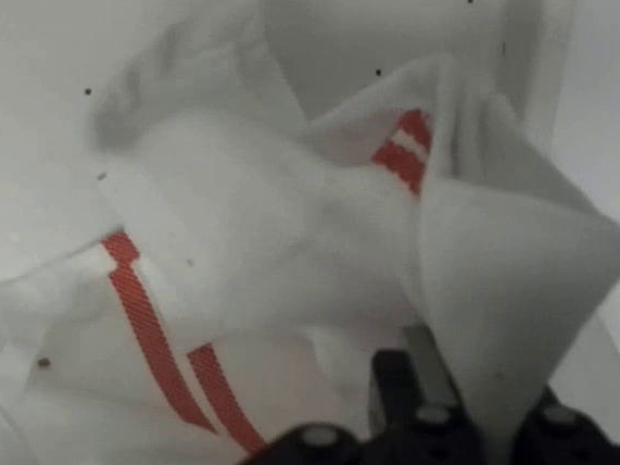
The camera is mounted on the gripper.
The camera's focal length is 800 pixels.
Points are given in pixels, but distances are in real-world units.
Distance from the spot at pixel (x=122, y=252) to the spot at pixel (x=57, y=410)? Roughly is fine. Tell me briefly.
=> Around 0.06 metres.
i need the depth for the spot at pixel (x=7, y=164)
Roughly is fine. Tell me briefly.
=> I'd say 0.29 metres.
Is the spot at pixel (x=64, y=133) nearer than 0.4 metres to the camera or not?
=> Yep
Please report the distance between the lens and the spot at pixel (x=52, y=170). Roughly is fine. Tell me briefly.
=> Roughly 0.29 metres.
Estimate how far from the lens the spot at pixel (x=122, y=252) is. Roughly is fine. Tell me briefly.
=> Looks like 0.29 metres.
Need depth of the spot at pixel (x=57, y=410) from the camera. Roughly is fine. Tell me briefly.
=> Estimated at 0.29 metres.
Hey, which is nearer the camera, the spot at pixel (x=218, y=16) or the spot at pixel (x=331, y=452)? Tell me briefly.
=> It's the spot at pixel (x=331, y=452).
